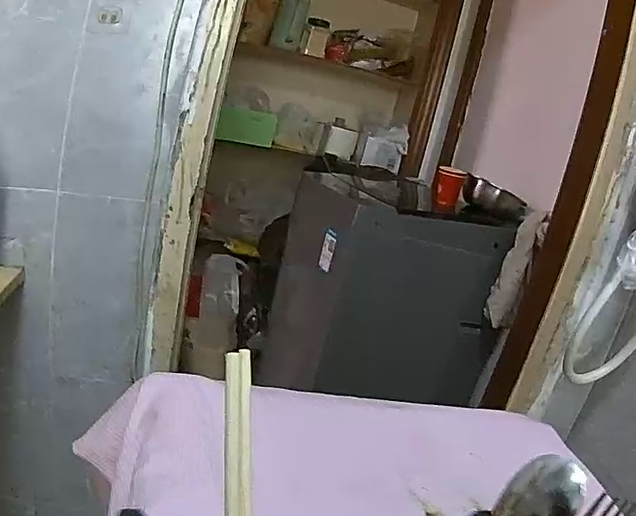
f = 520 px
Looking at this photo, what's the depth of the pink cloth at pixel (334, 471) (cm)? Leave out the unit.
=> 42.5
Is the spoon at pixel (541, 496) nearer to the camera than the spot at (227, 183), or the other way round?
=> spoon at pixel (541, 496)
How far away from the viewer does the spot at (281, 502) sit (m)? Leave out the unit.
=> 0.370
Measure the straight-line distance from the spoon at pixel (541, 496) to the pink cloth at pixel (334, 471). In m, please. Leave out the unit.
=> 0.340
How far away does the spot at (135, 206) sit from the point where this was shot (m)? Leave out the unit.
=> 0.716
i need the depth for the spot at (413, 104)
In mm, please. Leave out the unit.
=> 2026
